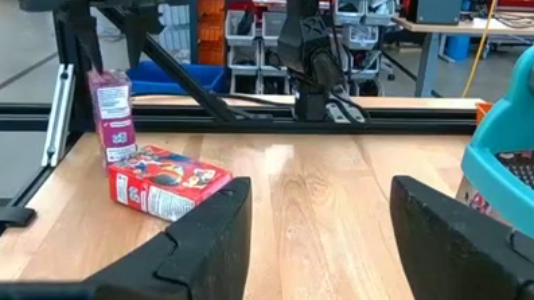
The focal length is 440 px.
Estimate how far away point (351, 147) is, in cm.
66.7
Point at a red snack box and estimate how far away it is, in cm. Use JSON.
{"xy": [160, 183], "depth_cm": 47.0}
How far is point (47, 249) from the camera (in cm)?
41.8
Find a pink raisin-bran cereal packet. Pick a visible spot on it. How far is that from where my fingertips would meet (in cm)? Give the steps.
Where the fingertips would meet: pixel (320, 194), depth ≈ 10.9 cm
Pink raisin-bran cereal packet: pixel (109, 85), depth ≈ 51.8 cm
Forward = object depth − fingertip depth = 51.8 − 10.9 = 40.9 cm
Right of the fingertips ≈ -21.1 cm
Down from the fingertips ≈ -6.0 cm
Distance = √(forward² + right² + down²) = √(40.9² + (-21.1)² + (-6.0)²) = 46.4 cm
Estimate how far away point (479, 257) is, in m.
0.067
